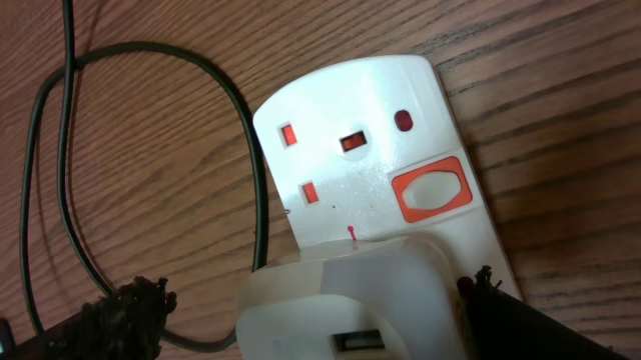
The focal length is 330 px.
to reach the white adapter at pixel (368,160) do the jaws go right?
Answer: yes
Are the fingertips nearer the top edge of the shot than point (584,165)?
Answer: no
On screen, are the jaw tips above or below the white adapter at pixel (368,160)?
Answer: below
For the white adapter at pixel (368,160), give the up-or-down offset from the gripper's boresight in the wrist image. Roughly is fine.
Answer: 3 cm up
